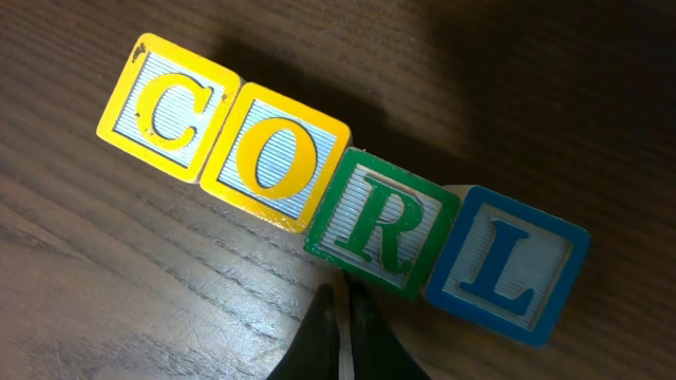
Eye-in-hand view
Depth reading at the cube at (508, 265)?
About 3.1 in
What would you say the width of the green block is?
About 1.2 in
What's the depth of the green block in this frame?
About 3.2 in
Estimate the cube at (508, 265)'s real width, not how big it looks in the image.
About 1.2 in
